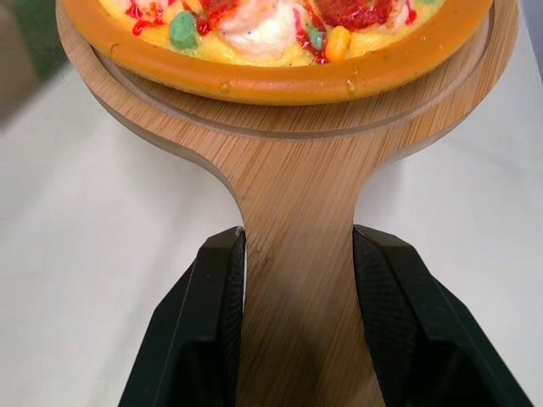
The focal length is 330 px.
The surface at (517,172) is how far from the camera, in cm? ~28.3 cm
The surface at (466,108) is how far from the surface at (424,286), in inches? ~3.2 in
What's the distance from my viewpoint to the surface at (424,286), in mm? ~66 mm
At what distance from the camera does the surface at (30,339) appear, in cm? ~14.7 cm
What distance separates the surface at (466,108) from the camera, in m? ~0.116 m
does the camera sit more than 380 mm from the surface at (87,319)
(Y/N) N
